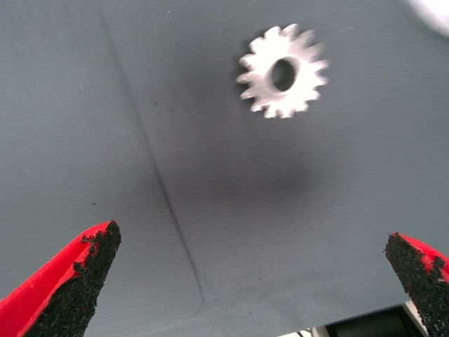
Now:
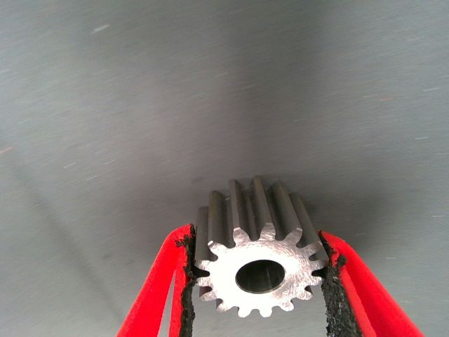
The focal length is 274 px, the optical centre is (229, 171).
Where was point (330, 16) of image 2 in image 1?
out of view
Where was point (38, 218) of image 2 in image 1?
[118, 62]
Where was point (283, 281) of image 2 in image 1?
[296, 76]
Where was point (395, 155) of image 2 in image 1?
[358, 12]
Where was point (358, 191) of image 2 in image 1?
[337, 42]
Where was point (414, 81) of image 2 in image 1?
out of view
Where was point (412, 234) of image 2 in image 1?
[377, 84]
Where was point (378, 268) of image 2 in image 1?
[357, 117]
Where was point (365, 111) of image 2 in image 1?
out of view
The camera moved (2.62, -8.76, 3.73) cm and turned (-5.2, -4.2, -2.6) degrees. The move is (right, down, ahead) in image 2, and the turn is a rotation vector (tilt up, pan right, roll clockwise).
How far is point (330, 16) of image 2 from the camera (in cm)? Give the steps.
In image 1: out of view, so can't triangulate
Depth ~ 7.1 cm
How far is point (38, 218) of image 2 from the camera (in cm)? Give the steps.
In image 1: (118, 62)
Lens distortion: small
Without the rotation = (118, 62) rotated by (5.2, 4.2, 2.6) degrees = (142, 31)
Disparity in y = 31 - 218 = -187 px
Pixels from centre = 31 - 171 = -140 px
Depth = (focal length * move down - pixels from centre * move ahead) / disparity = (274 * (-8.76) - (-140) * 3.73) / (-187) = (-2400.24 - (-522.2)) / (-187) = -1878.04 / (-187) = 10.0 cm
